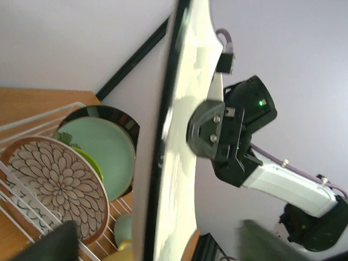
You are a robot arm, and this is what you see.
**Question:** How far is the petal-patterned plate near (55, 183) from my fingertips?
**Answer:** 14.0 inches.

